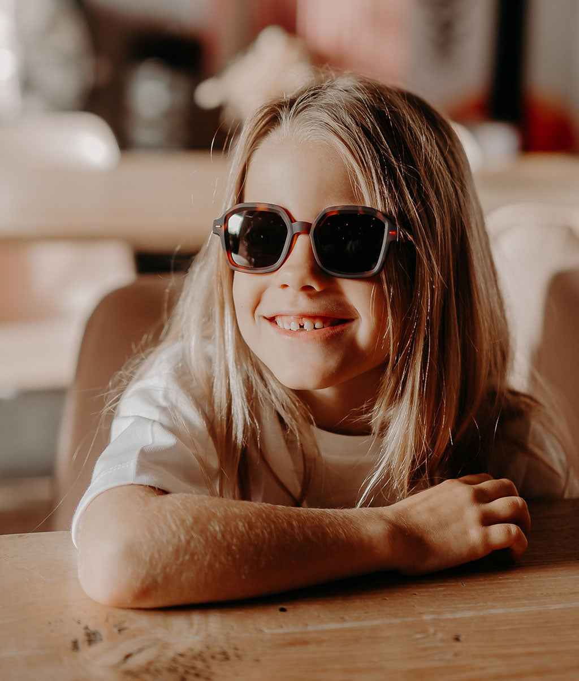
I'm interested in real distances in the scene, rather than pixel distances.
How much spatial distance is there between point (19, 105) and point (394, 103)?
3.15m

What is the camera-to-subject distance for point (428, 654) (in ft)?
1.69

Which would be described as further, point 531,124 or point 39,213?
point 531,124

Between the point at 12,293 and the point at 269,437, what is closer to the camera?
the point at 269,437

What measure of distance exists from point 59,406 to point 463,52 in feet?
8.68

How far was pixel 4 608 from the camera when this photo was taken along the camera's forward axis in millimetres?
565

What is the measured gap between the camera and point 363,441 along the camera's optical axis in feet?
3.20

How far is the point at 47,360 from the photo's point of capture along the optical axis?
6.65 ft

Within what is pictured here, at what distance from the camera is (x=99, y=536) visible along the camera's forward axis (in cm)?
60

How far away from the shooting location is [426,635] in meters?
0.54

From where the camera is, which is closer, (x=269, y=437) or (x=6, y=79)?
(x=269, y=437)

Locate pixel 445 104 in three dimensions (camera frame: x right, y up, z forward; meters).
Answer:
(0.81, 1.22, 3.79)

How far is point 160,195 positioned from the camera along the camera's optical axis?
2471 mm

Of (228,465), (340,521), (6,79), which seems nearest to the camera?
(340,521)

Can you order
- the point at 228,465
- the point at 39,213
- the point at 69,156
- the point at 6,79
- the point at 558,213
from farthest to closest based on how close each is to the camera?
the point at 6,79, the point at 69,156, the point at 39,213, the point at 558,213, the point at 228,465

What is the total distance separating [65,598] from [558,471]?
2.29 feet

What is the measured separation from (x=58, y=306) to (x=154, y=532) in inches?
77.1

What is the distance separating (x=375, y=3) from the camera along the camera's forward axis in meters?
3.65

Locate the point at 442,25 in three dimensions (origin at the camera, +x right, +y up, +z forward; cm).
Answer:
(78, 161, 373)

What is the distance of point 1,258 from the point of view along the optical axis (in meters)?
2.49

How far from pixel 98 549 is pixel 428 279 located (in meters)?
0.48

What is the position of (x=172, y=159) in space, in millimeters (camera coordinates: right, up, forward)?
(-462, 717, 2898)

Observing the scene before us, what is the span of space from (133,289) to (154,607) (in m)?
0.75
